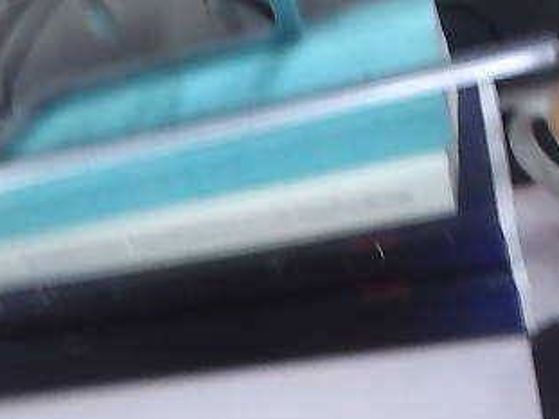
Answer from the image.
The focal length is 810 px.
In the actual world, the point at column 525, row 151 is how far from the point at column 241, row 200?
Somewhere around 13.6 cm.

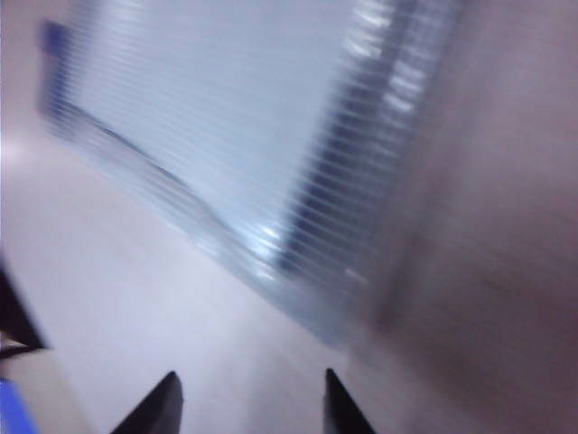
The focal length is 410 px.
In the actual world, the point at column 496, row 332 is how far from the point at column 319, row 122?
Somewhere around 7.5 cm.

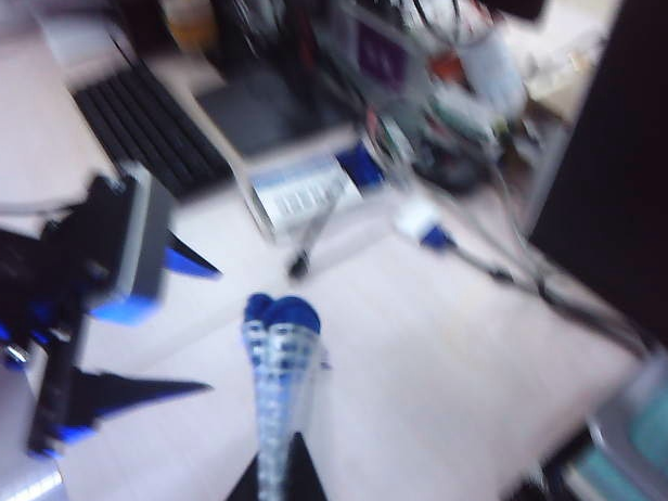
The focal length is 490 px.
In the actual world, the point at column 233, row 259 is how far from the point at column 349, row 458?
Somewhere around 29.0 cm.

